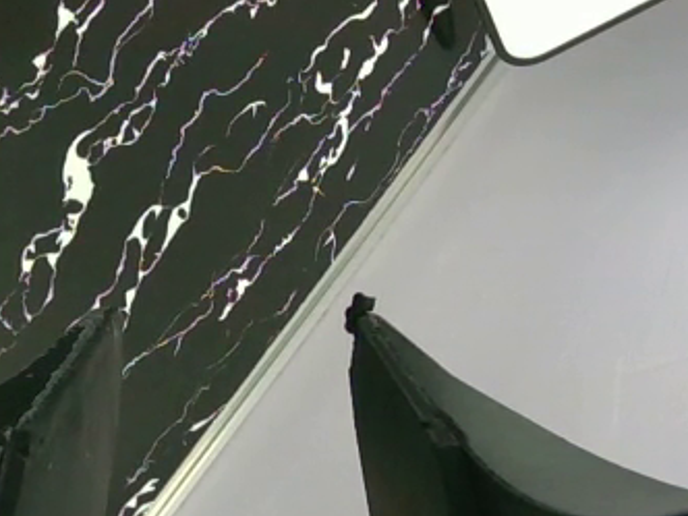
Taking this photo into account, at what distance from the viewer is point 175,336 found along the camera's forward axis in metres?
0.424

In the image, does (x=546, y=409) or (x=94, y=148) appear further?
(x=546, y=409)

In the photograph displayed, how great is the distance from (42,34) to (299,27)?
0.469ft

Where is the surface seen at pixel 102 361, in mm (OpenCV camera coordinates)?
(-38, 16, 126)

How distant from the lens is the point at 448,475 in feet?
0.267

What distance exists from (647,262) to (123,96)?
12.98 inches

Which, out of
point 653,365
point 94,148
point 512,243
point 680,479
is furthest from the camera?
point 512,243

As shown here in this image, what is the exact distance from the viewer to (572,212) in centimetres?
54.9

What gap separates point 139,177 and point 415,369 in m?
0.283

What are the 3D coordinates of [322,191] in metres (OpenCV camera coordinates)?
(-0.013, -0.038, 0.468)

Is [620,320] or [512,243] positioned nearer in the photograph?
[620,320]

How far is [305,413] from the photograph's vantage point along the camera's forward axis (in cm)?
54.4

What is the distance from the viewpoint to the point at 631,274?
511 millimetres

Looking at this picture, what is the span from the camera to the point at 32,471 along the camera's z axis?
0.275ft

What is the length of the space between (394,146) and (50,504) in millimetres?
427

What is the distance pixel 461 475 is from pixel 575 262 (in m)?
0.469

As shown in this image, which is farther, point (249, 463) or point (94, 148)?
point (249, 463)

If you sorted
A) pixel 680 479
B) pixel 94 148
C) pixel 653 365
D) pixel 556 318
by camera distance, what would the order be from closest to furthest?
pixel 94 148 → pixel 680 479 → pixel 653 365 → pixel 556 318

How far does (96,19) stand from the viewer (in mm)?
326

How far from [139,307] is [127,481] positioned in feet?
0.347

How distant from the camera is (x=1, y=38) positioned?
29.9cm

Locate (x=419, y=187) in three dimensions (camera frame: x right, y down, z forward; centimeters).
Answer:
(5.3, -5.2, 59.8)

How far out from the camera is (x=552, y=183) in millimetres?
566
